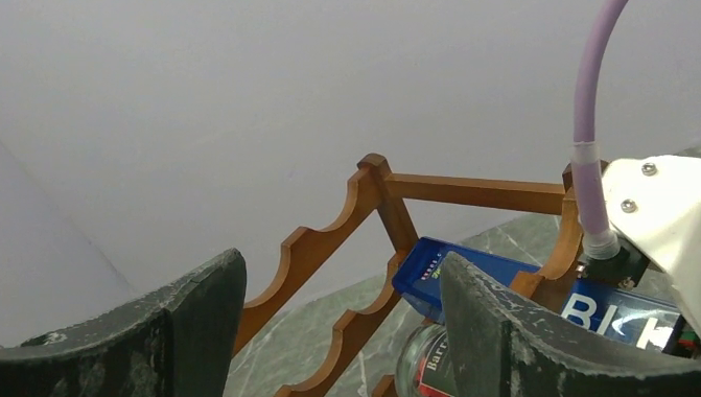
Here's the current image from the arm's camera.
<question>Quick one: depth of the spot at pixel 69,90?</question>
<answer>~0.570 metres</answer>
<question>Depth reading at the spot at pixel 343,99?</question>
<answer>~0.610 metres</answer>
<question>I want to know how far the spot at pixel 343,99 is from the spot at pixel 473,165.</question>
<answer>~0.219 metres</answer>
